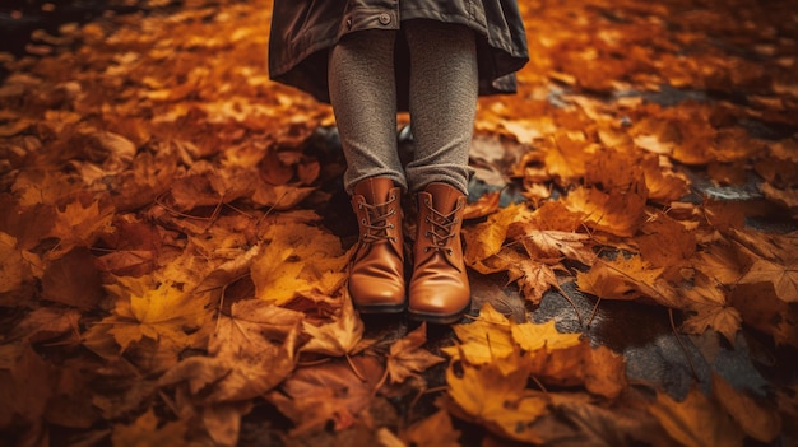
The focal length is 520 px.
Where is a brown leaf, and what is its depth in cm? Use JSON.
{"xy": [241, 354], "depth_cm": 72.6}
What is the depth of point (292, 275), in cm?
84.3
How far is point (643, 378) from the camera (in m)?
0.743
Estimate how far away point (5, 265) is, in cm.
82.2
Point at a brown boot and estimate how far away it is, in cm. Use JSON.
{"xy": [439, 257], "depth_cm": 85.5}
